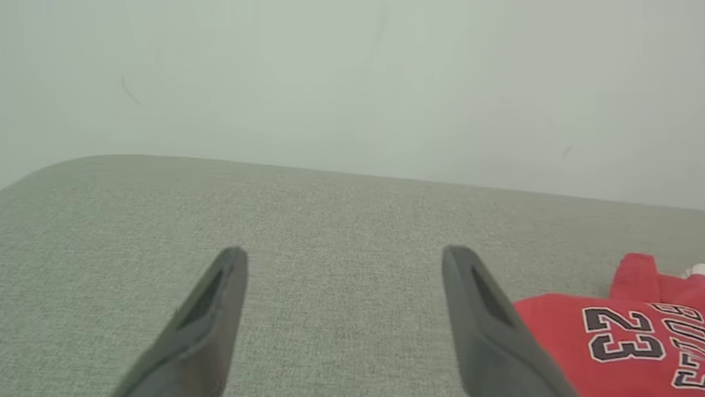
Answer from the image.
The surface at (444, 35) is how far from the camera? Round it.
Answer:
62 centimeters.
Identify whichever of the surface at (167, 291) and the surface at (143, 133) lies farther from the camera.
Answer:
The surface at (143, 133).
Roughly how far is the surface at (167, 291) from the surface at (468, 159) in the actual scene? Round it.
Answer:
48 centimeters.
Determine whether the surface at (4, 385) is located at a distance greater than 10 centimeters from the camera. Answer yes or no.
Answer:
Yes.
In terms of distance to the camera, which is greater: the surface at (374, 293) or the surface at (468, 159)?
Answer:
The surface at (468, 159).
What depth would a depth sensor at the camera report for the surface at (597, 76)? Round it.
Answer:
64 centimeters.
